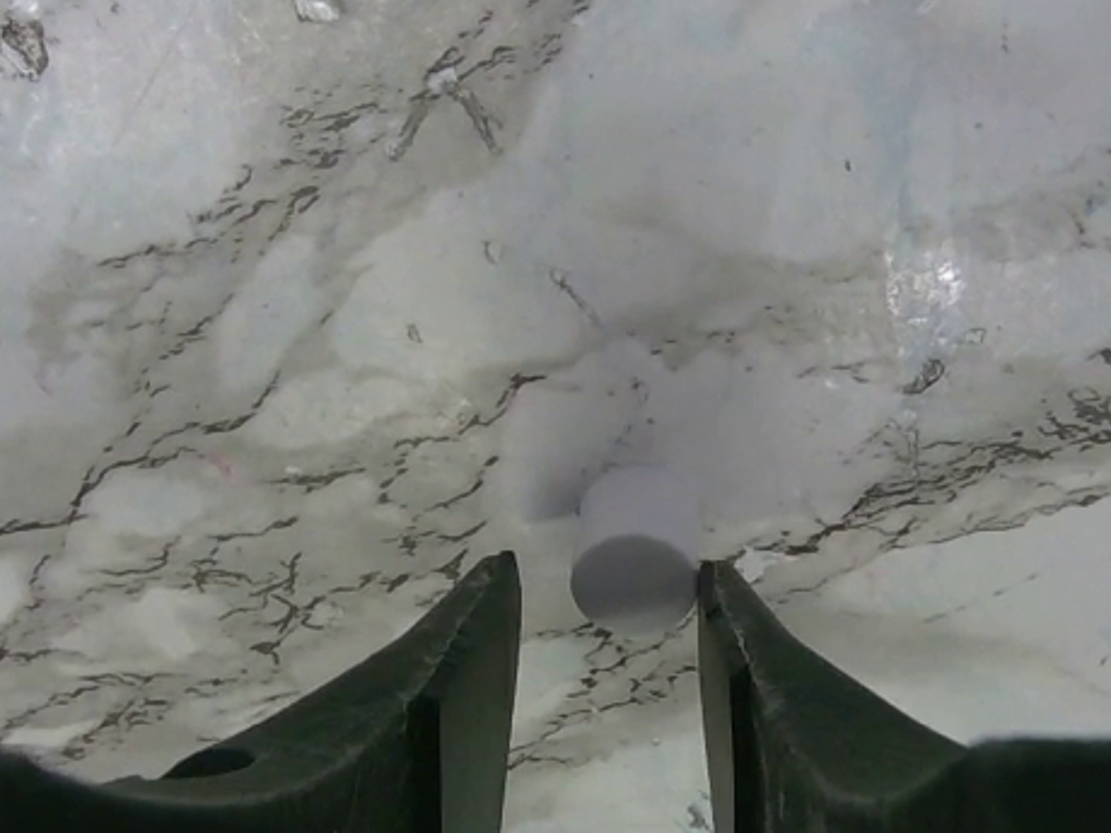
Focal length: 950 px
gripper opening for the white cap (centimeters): 1.9
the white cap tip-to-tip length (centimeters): 2.7
